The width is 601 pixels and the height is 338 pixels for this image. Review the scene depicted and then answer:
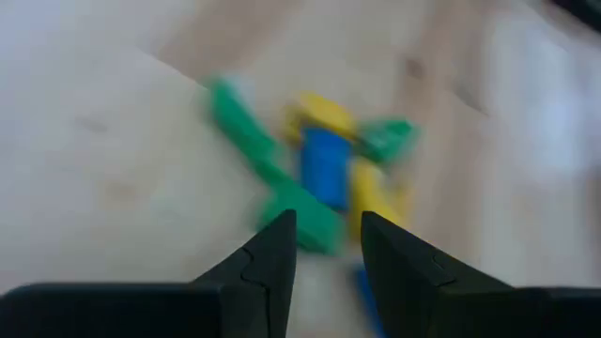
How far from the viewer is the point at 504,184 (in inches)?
8.25

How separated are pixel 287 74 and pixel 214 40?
0.05 meters

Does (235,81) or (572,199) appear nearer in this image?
(235,81)

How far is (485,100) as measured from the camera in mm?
246

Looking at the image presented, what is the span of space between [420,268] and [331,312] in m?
0.08

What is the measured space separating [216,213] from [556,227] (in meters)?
0.23

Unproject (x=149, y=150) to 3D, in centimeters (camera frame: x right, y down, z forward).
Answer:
(-6.9, -0.9, 13.9)

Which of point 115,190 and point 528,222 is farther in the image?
point 528,222

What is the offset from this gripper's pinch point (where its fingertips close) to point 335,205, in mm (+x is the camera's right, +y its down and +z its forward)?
(6, -2, 33)

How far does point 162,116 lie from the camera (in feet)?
0.49

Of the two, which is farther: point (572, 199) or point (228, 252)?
point (572, 199)

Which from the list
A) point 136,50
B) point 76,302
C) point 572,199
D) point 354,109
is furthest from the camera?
point 572,199

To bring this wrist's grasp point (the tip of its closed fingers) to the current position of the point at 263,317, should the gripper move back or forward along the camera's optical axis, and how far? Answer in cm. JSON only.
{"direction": "back", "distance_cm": 5.1}

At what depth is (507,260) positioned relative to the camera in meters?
0.18

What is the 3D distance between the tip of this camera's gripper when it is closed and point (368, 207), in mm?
43

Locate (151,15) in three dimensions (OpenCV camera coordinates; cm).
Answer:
(-8.5, -8.8, 17.3)

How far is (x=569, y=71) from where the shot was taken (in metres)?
0.32

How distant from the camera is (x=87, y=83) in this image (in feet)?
0.47

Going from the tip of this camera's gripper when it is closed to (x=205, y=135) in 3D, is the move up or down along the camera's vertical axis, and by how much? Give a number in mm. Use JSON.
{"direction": "up", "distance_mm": 35}

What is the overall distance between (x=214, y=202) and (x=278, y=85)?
0.08m

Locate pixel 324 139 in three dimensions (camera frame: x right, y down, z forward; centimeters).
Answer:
(1.1, -1.5, 14.9)

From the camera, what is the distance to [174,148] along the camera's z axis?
144 millimetres

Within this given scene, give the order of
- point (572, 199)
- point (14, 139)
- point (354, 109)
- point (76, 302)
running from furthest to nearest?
point (572, 199) → point (354, 109) → point (14, 139) → point (76, 302)

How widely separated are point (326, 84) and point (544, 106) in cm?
21.8

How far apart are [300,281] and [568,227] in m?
0.20

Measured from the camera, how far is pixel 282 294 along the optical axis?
7.7 cm

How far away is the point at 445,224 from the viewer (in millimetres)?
177
